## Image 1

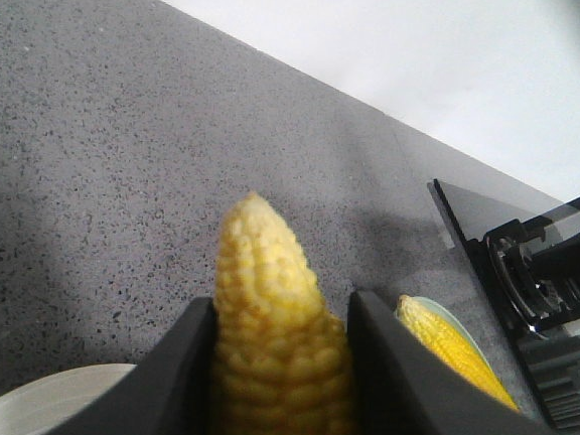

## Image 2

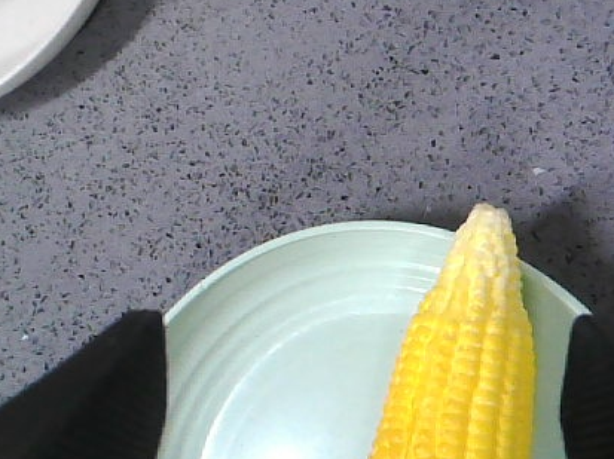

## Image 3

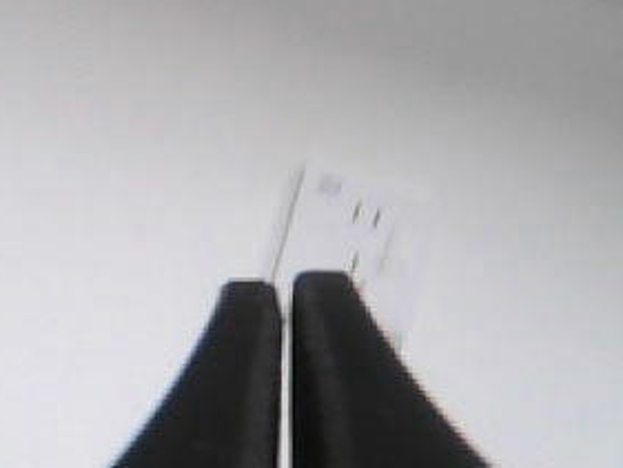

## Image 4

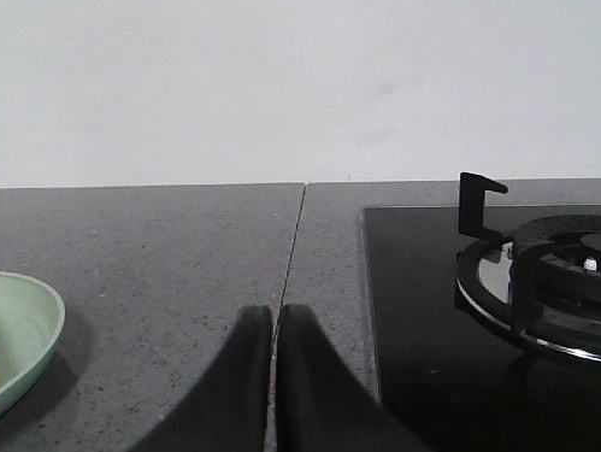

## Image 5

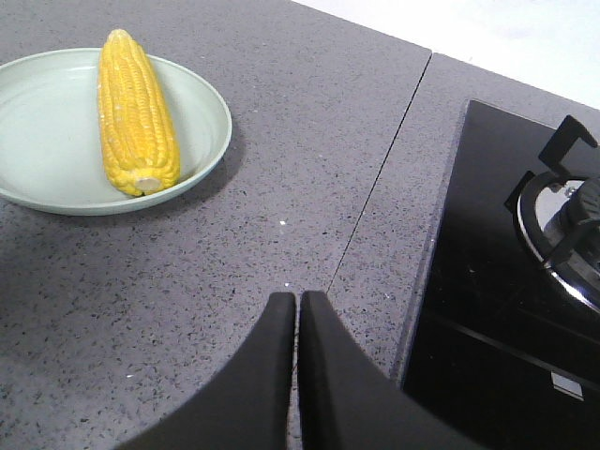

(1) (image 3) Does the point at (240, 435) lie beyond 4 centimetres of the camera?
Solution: Yes
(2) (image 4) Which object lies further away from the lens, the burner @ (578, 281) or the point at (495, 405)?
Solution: The burner @ (578, 281) lies farther out.
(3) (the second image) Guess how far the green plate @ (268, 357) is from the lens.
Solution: Looks like 27.0 centimetres.
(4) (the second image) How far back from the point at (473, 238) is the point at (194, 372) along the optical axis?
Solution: Close to 6.3 centimetres.
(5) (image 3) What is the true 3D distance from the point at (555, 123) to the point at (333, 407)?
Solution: It's about 58.2 centimetres.
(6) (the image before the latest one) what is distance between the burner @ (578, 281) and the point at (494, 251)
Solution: Estimated: 9.9 centimetres.
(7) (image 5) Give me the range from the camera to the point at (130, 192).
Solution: Estimated at 32.0 centimetres.
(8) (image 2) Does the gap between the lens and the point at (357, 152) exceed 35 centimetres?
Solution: No
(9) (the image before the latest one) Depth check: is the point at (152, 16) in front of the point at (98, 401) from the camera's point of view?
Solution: No
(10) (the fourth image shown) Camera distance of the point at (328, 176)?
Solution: About 67.0 centimetres from the camera.
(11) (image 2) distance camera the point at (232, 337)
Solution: 26.9 centimetres from the camera.
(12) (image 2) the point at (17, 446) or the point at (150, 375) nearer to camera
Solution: That's the point at (17, 446).
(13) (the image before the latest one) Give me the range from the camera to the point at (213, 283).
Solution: 44.8 centimetres, roughly.
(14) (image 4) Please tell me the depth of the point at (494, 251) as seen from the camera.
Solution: It's 44.7 centimetres away.
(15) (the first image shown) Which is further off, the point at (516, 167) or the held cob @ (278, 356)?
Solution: I think the point at (516, 167).
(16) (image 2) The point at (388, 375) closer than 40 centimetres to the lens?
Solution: Yes
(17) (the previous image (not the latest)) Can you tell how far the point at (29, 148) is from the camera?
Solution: It's roughly 68.5 centimetres from the lens.
